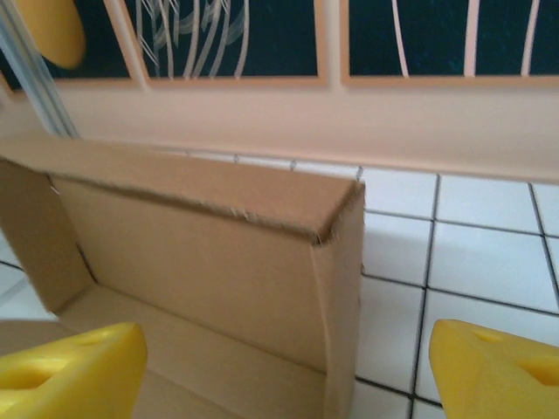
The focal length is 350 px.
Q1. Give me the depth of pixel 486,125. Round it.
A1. 0.42 meters

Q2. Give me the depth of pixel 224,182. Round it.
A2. 0.17 meters

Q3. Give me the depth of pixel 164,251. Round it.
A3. 0.26 meters

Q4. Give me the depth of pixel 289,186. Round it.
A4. 0.16 meters

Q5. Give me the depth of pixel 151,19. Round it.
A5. 0.53 meters

